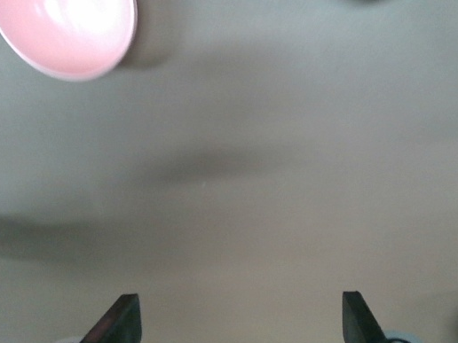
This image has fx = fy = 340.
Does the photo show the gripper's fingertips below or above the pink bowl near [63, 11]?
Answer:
below
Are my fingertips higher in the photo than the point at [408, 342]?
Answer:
yes
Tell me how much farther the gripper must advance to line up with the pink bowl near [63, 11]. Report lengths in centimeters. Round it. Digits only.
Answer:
22
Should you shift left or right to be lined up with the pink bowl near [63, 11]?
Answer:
left
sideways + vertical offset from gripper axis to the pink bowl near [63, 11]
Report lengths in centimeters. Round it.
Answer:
left 20; up 20
